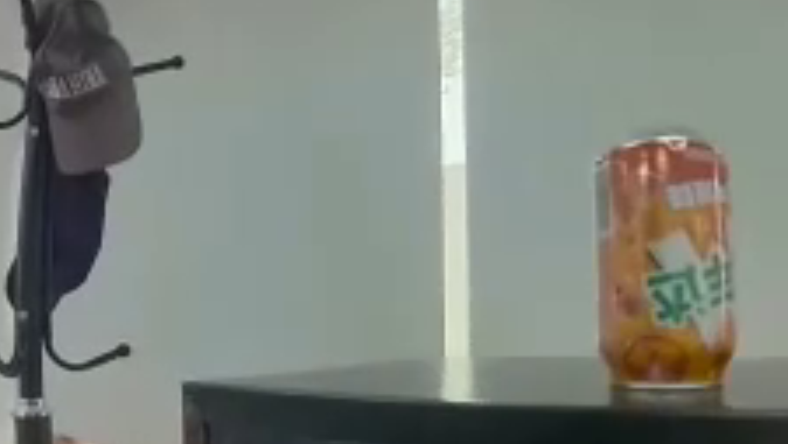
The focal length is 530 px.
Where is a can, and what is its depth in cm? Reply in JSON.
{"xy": [660, 260], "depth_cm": 21.1}
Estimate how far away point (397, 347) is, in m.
0.856
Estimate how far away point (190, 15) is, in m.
1.166
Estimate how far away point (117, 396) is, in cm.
123.6
